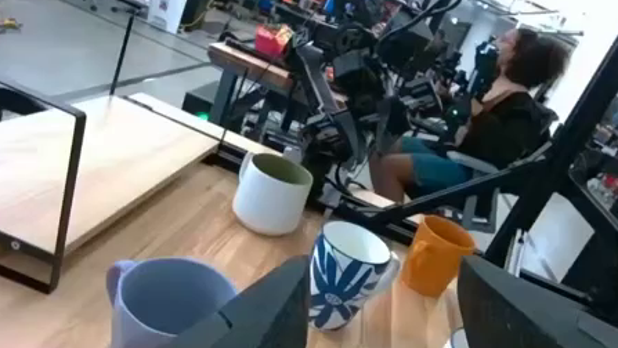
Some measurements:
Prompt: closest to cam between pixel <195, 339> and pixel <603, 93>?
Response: pixel <195, 339>

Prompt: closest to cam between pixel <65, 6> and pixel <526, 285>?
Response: pixel <526, 285>

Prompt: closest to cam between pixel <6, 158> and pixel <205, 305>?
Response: pixel <205, 305>

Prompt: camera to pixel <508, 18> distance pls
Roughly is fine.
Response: about 4389 millimeters

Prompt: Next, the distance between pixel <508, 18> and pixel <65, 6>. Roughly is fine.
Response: about 4645 millimeters

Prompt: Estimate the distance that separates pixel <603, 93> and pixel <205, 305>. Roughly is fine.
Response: about 636 millimeters

